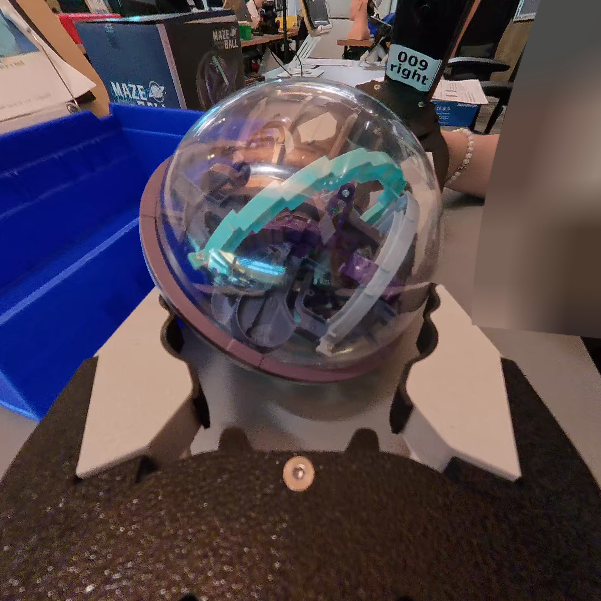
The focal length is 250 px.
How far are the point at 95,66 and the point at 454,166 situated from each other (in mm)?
552

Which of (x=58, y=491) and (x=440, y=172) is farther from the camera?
(x=440, y=172)

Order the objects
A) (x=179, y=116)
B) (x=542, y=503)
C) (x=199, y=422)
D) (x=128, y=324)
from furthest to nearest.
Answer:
(x=179, y=116) > (x=128, y=324) > (x=199, y=422) > (x=542, y=503)

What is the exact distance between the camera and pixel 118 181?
0.32m

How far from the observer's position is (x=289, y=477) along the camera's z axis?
50 mm

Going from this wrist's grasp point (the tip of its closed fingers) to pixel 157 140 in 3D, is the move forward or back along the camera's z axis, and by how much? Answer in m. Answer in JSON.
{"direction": "forward", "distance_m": 0.156}

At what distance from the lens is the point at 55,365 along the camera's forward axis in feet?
0.38

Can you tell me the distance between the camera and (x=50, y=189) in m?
0.26

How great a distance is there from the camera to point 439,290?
0.12 meters

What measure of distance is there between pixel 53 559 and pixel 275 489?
0.04 meters

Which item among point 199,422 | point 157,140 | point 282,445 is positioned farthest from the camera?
point 157,140

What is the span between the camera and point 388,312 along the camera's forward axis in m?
0.11

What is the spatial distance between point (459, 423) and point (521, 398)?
0.071ft

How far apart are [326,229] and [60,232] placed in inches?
12.61

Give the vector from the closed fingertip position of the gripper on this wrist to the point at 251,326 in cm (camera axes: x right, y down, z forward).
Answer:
(-2.0, 2.5, -4.9)

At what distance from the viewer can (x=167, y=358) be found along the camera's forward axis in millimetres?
80

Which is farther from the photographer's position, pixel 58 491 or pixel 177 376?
pixel 177 376

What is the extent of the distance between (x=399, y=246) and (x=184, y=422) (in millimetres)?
95

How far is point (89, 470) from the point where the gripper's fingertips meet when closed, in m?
0.12

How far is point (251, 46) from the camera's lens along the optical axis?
2.99 metres

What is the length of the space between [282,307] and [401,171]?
0.08 m

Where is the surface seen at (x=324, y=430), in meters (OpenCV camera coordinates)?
(0.015, 0.082, 0.160)

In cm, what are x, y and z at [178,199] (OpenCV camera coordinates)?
(-5.1, -4.2, 10.5)

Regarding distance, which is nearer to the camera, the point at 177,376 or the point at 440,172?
the point at 177,376

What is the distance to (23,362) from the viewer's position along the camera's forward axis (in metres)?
0.10

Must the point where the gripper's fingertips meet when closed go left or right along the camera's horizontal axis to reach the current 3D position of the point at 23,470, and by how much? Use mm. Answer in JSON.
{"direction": "left", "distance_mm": 59}

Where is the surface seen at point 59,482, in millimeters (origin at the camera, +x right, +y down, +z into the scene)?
(-50, 37, 52)
